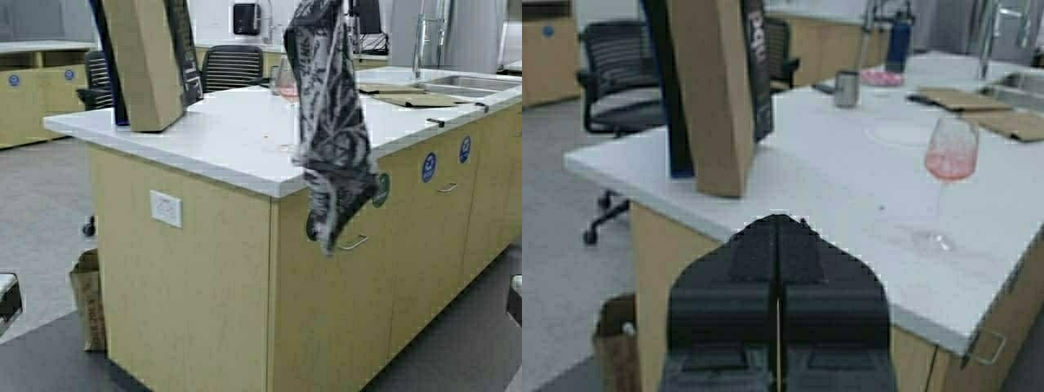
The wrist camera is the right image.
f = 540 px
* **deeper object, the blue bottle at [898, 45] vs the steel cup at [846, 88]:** the blue bottle
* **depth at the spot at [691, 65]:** 0.95 metres
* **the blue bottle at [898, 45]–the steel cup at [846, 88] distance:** 0.66 metres
